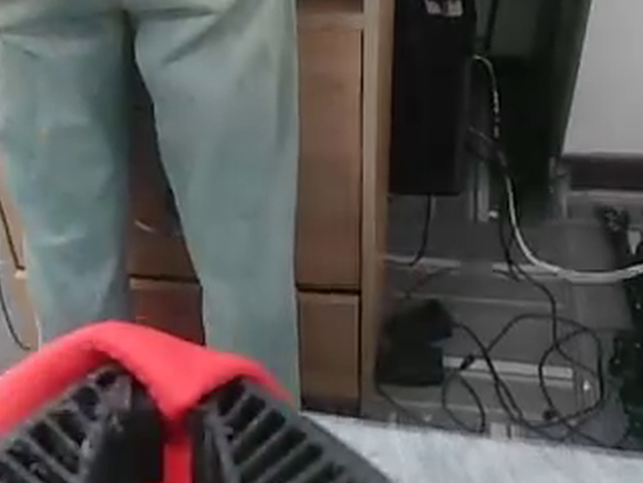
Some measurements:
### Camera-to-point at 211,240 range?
0.948 m or so.

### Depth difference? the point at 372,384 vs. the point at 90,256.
The point at 372,384 is farther by 0.362 m.

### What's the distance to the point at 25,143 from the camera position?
Around 0.876 m.

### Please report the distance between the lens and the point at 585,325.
About 1.485 m.

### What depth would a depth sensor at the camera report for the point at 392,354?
1.360 m.

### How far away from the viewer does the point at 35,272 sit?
The camera is 0.997 m from the point at 35,272.

